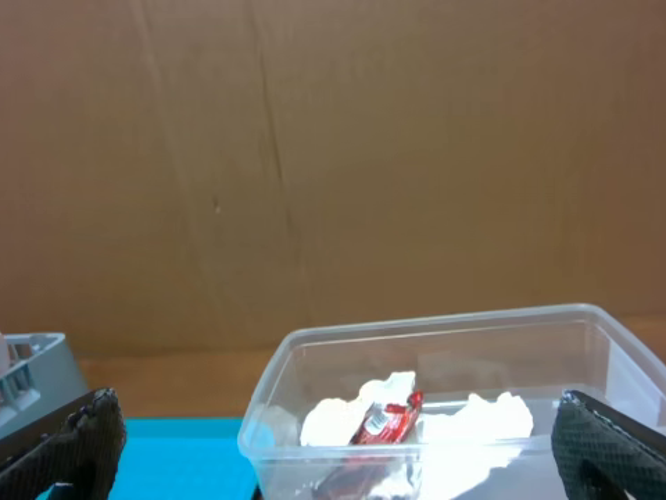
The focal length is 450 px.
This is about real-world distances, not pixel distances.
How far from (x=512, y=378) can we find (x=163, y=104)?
1.787 feet

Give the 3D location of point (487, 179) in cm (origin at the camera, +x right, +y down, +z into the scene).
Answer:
(19.7, -8.9, 57.1)

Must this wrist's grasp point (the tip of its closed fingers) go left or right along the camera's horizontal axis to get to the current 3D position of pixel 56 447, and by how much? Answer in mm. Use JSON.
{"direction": "left", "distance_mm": 46}

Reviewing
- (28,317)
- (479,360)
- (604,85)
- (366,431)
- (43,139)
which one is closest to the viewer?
(366,431)

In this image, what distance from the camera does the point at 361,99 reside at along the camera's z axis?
565 millimetres

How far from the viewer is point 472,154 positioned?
565 millimetres

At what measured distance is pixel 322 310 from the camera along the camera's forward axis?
665 millimetres

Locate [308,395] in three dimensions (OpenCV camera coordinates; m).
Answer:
(-0.026, 0.158, 0.493)

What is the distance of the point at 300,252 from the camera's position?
641 millimetres

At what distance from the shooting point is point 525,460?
0.285 meters

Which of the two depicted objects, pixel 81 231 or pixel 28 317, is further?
pixel 28 317

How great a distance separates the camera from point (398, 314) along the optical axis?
65.0cm

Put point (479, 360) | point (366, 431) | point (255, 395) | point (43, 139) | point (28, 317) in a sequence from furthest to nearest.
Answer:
point (28, 317) > point (43, 139) > point (479, 360) > point (366, 431) > point (255, 395)

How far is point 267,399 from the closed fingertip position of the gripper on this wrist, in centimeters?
31.8

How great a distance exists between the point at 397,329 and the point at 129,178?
1.449 ft

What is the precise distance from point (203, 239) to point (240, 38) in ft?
0.910

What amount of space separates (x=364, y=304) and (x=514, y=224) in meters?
0.232

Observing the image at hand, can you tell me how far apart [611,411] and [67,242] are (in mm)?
770

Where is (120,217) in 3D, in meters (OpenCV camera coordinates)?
(-0.315, -0.048, 0.667)

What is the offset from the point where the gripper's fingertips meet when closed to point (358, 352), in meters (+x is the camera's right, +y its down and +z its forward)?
(0.027, 0.072, 0.378)

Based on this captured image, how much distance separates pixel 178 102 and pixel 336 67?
0.217m

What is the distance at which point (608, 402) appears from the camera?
0.407 meters

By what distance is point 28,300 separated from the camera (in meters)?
0.745

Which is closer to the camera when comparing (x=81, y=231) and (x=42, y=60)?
(x=42, y=60)

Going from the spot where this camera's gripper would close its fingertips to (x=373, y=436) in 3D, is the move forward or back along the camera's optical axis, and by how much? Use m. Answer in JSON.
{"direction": "forward", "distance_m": 0.318}

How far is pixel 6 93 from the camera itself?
632 millimetres
